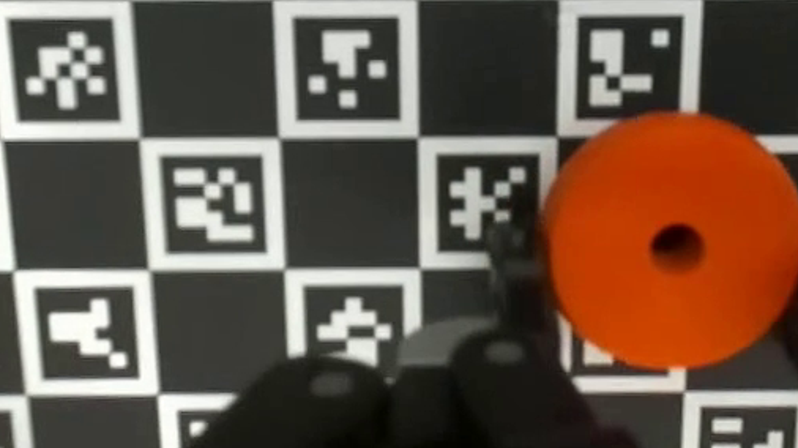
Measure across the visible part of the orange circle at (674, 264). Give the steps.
Actual size ~ 3.6 cm
Opposite edges: (674, 112), (674, 368)
Apparent size = 368 - 112 = 256 px
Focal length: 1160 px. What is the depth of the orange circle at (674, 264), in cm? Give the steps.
Distance = focal length * actual size / apparent size = 1160 * 3.6 / 256 = 16.3 cm
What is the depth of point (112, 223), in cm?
16.7
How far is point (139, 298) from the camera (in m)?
0.17
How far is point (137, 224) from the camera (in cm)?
16.7
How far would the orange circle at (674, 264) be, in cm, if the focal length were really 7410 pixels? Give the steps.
Distance = focal length * actual size / apparent size = 7410 * 3.6 / 256 = 104.2 cm
